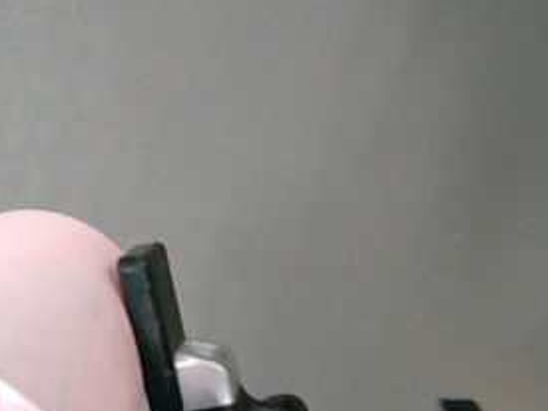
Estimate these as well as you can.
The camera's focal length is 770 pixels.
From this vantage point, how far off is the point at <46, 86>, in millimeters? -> approximately 542mm
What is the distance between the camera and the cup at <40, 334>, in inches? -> approximately 6.1in
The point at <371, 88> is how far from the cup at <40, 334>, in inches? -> approximately 17.2in
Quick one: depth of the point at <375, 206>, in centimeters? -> approximately 60.5cm
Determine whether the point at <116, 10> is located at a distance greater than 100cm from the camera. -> no
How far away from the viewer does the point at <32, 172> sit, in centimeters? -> approximately 57.2cm
